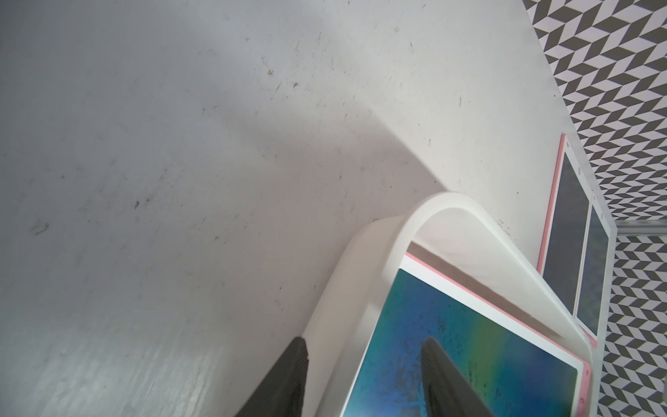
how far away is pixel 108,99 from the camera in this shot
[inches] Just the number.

4.2

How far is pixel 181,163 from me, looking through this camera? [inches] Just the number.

4.6

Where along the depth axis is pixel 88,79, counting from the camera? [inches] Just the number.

4.1

